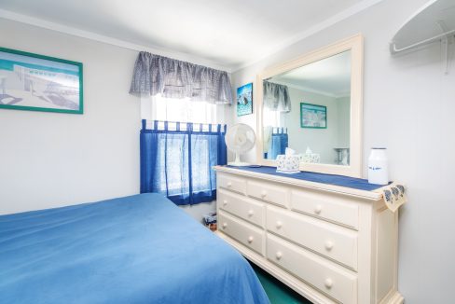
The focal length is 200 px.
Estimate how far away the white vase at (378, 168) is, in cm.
138.0
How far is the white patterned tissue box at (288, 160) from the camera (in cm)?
192.0
